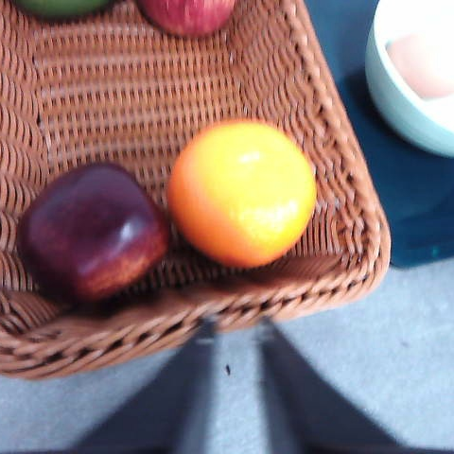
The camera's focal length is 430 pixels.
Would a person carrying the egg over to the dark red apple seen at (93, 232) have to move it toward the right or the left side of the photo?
left
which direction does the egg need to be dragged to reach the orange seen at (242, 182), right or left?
left
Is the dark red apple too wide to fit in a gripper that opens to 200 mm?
no
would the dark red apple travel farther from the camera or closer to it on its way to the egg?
farther
